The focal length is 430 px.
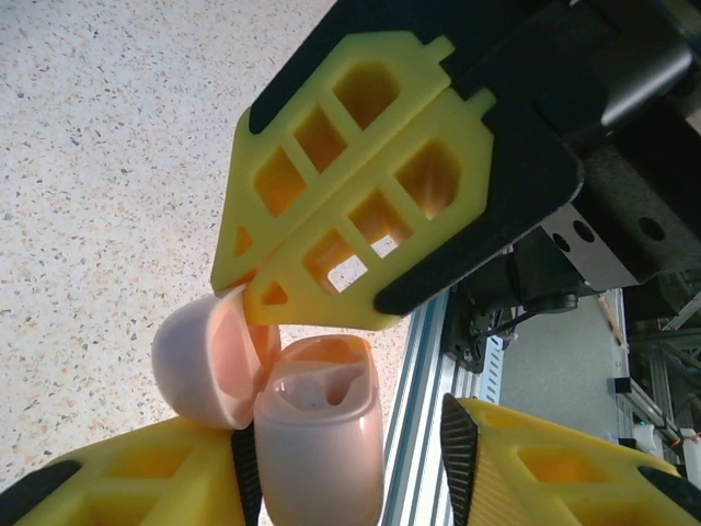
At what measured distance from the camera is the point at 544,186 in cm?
6.3

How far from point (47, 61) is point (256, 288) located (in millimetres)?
286

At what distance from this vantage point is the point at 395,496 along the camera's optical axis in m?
0.368

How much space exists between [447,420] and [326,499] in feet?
0.129

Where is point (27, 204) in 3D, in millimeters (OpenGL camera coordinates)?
(-185, 33, -242)

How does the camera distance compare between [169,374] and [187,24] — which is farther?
[187,24]

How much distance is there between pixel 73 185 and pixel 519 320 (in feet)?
1.453

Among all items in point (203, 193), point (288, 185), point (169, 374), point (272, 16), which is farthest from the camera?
point (272, 16)

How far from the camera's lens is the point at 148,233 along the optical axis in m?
0.283

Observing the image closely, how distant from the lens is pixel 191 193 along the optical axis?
311 mm

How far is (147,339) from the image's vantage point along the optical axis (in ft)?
0.874

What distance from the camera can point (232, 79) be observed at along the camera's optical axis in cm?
36.4

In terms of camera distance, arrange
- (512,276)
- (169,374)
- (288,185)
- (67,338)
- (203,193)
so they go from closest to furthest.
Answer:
1. (169,374)
2. (288,185)
3. (67,338)
4. (203,193)
5. (512,276)

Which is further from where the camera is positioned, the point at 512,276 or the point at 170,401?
the point at 512,276

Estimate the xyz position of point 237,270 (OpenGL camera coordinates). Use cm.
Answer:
(-2.3, -0.2, -8.5)

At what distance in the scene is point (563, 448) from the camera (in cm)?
6.9

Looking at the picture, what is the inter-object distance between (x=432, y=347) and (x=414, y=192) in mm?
392

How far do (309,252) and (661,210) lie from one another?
6.8 cm

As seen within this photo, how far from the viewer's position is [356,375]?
82 mm

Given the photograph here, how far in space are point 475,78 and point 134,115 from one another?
0.975ft

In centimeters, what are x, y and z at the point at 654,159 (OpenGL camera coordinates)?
(5.7, 1.9, -8.0)

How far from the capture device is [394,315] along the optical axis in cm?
7.3
